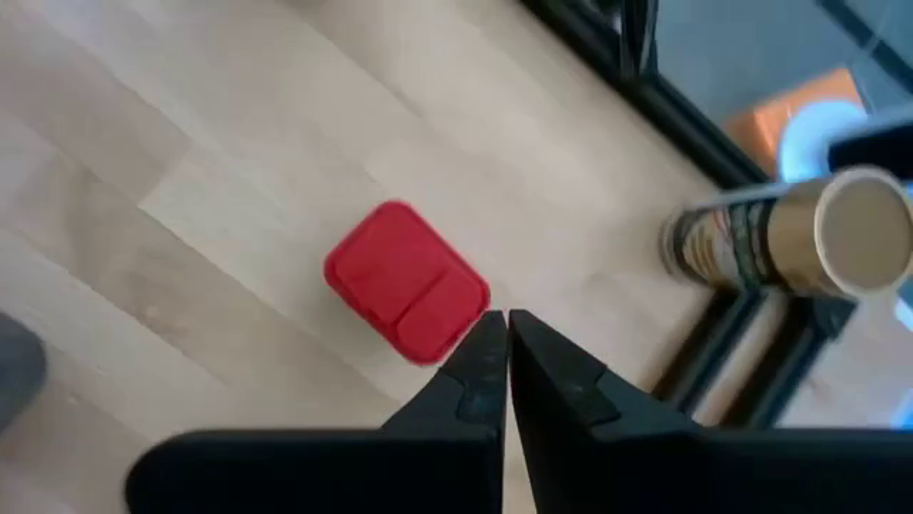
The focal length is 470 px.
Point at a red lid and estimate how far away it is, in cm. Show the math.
Pixel: (397, 273)
Opposite edges: (369, 322), (447, 244)
Span in pixels = sqrt((447 - 369)^2 + (322 - 244)^2) = 110 px
Actual span: about 4.6 cm
Depth = focal length * actual span / span in pixels = 470 * 4.6 / 110 = 19.7 cm
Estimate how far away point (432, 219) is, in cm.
27.9
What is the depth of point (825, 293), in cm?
21.2
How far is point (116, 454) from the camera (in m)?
0.24
